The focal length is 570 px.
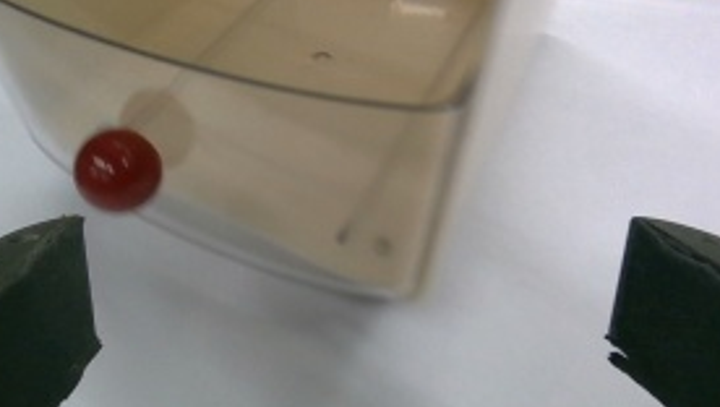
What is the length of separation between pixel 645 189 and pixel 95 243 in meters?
0.172

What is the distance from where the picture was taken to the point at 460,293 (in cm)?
16.1

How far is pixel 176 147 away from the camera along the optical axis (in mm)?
173

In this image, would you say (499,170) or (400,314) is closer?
(400,314)

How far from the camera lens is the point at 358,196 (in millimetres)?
162

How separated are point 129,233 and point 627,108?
0.176 meters

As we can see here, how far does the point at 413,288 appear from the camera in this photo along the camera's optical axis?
156mm

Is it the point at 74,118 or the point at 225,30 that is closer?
the point at 74,118

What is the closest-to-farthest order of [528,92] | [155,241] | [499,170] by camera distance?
[155,241], [499,170], [528,92]

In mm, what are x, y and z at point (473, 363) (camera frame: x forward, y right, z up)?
(149, 29, -41)

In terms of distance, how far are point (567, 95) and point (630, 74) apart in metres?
0.029

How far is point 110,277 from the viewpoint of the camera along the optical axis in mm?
159

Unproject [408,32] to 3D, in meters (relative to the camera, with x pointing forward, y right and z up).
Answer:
(0.225, 0.018, 0.067)

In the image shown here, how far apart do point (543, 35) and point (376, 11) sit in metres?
0.068

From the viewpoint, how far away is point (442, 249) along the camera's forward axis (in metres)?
0.167

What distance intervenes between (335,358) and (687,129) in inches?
5.81

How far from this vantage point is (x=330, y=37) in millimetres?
221

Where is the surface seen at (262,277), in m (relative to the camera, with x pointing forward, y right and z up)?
(0.161, -0.028, -0.021)

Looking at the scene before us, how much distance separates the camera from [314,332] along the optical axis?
0.497ft

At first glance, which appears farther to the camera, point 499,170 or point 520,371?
point 499,170

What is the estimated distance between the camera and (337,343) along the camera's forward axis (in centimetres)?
15.0

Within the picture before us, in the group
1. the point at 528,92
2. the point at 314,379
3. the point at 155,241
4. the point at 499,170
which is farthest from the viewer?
the point at 528,92

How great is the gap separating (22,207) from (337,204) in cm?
10.3
